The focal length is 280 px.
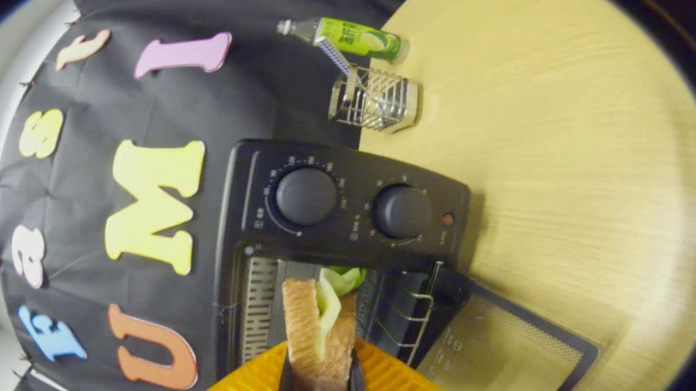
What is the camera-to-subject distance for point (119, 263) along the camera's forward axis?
51.1cm

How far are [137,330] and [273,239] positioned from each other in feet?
2.345

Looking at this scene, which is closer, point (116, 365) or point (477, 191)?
point (477, 191)

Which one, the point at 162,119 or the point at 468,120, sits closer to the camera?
the point at 468,120

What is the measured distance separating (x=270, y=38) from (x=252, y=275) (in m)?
0.794

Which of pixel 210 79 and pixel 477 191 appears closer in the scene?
pixel 477 191

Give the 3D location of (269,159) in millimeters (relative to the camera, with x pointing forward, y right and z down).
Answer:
(134, -39, -21)

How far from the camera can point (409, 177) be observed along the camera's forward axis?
0.164m

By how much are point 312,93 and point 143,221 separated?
562 mm

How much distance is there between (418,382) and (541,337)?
109mm

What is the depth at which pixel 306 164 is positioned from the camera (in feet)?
0.458

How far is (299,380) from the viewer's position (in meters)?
0.085

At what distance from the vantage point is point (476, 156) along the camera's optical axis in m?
0.227

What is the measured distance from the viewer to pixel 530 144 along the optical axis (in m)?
0.168

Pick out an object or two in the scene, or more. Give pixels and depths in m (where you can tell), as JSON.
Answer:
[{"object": "wire basket", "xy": [374, 98]}, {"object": "wire rack", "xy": [402, 316]}, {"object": "black toaster oven", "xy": [348, 205], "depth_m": 0.148}, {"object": "orange ridged plate", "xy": [400, 384], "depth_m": 0.076}, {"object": "green-labelled bottle", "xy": [355, 37], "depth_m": 0.343}, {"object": "light wooden table", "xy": [579, 175]}]

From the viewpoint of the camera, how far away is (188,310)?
1.695ft

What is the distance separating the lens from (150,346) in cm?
47.4

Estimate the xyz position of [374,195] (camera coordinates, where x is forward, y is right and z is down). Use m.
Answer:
(0.154, 0.015, 0.000)
